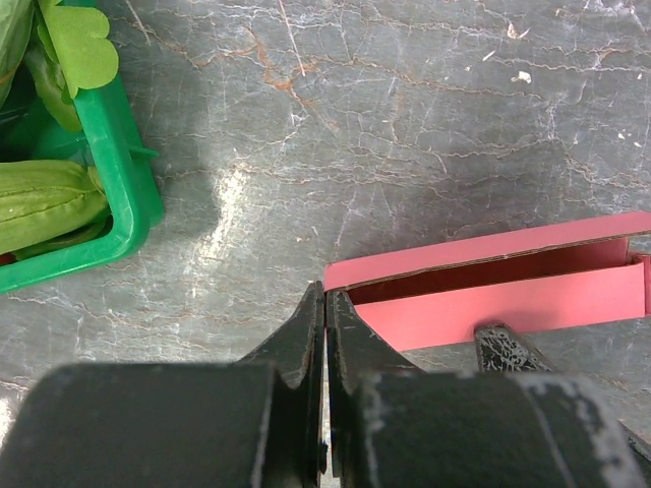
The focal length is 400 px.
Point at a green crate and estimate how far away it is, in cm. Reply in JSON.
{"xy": [109, 144], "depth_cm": 16.7}
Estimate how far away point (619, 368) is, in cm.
23.8
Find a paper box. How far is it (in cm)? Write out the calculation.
Position in the image: (571, 273)
Edge pixels: (485, 236), (497, 319)
Size in the image = √((497 - 485)² + (319 - 236)²) = 84 px
Real size ≈ 3.3 cm
Distance = focal length × real size / size in the image = 400 × 3.3 / 84 = 15.7 cm
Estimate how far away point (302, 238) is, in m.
0.23
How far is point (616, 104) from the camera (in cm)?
22.1
